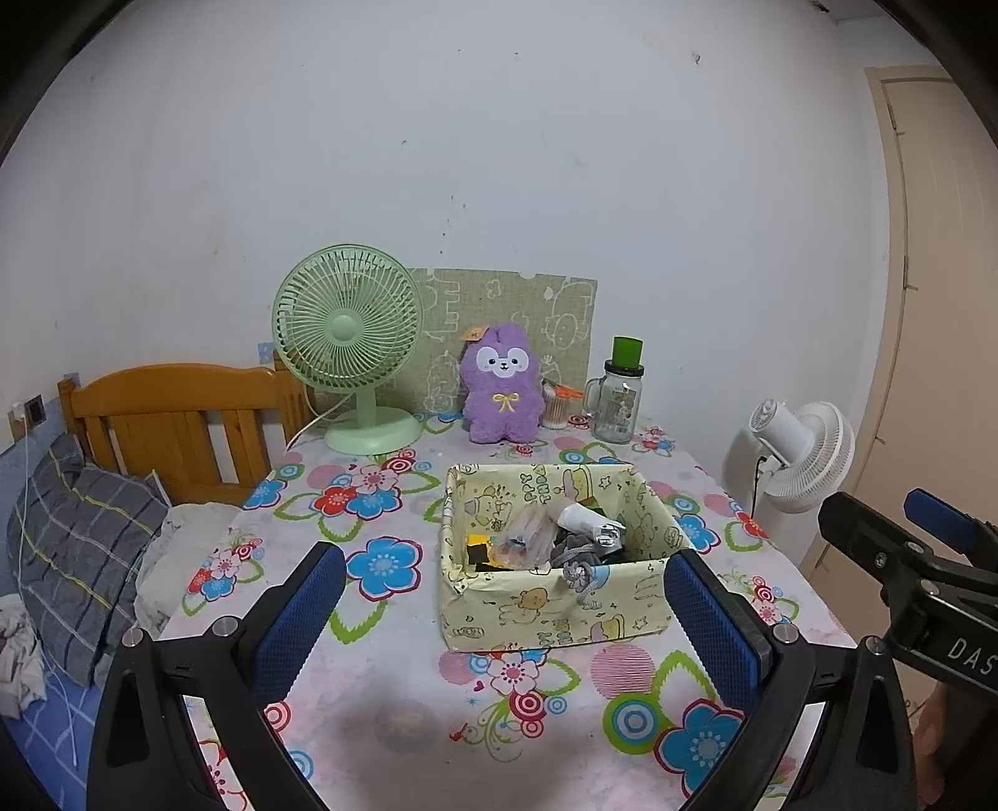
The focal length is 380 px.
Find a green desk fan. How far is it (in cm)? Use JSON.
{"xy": [348, 308], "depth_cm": 45.3}
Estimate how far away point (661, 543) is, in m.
0.308
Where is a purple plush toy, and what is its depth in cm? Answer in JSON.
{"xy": [504, 403], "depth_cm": 63.1}
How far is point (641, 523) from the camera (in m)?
0.350
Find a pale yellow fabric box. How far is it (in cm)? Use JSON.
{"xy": [486, 609], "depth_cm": 24.7}
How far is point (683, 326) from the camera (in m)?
0.748
